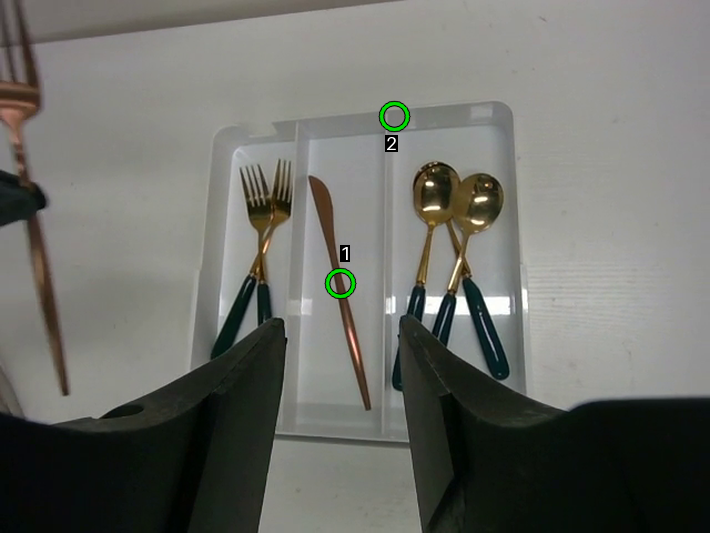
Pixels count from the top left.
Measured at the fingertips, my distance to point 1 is 22.9 cm.
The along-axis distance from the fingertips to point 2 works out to 26.4 cm.
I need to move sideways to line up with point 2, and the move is 3.9 cm right.
